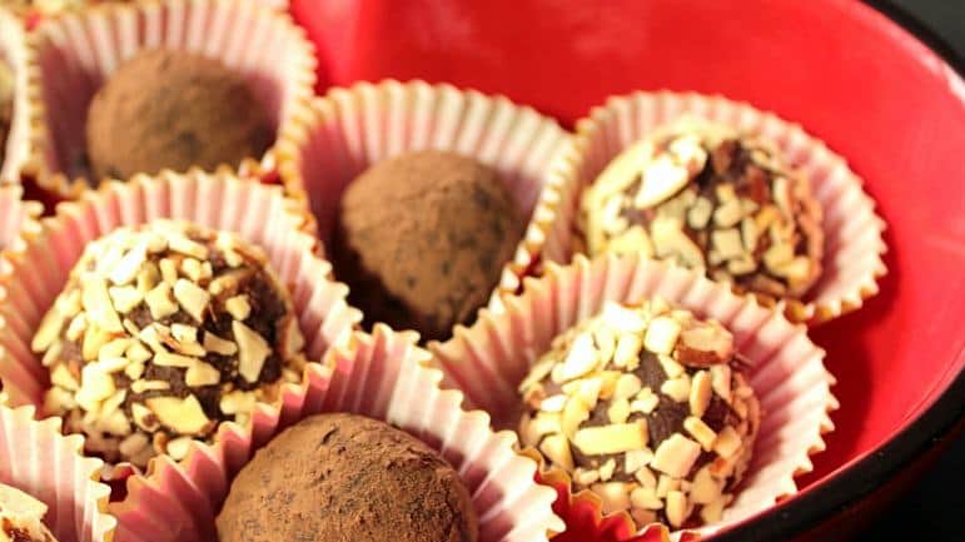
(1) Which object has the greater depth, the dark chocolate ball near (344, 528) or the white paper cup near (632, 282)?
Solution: white paper cup
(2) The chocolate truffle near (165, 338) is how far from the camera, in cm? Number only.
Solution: 19.6
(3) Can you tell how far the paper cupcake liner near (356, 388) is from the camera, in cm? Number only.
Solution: 20.4
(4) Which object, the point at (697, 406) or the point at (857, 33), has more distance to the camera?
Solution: point at (857, 33)
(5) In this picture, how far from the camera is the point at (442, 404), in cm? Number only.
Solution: 19.9
